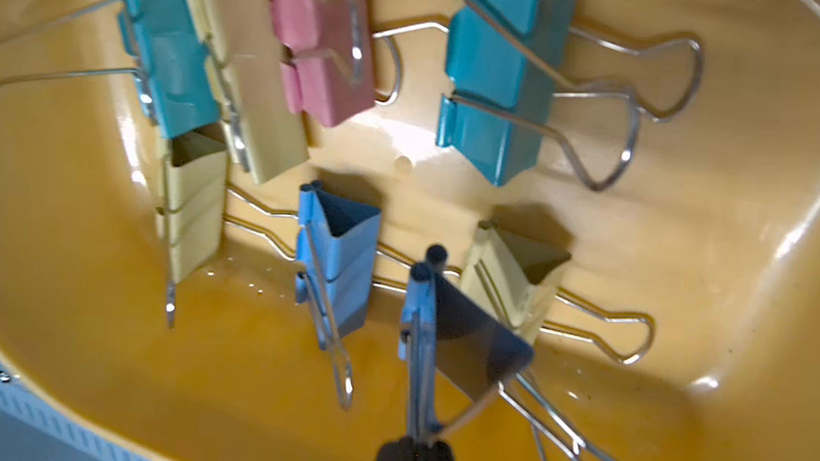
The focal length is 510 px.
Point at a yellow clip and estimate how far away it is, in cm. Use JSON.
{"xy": [228, 13], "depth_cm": 12.9}
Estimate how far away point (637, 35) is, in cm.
11.9
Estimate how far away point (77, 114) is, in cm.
17.1
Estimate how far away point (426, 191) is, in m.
0.16
